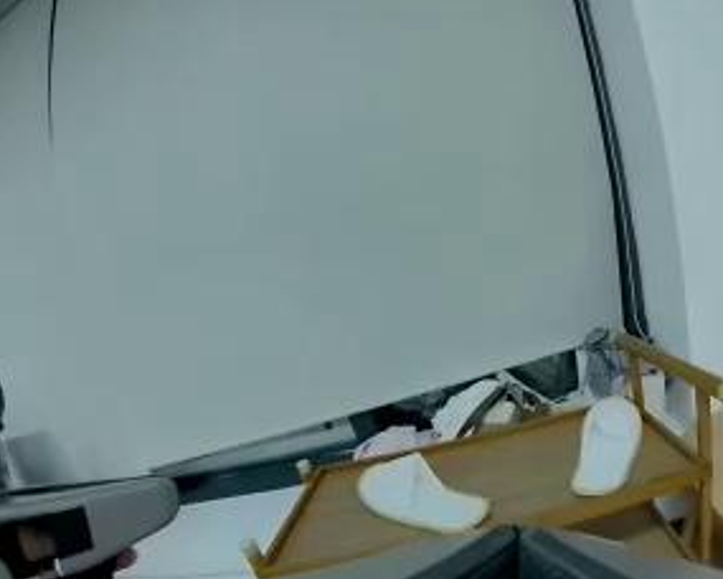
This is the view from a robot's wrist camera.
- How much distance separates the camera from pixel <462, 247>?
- approx. 40.2 inches
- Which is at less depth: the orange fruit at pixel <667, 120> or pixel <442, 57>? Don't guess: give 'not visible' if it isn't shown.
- not visible
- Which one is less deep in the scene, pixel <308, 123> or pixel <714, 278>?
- pixel <714, 278>
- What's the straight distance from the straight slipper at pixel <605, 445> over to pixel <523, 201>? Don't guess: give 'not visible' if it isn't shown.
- approx. 28.5 inches
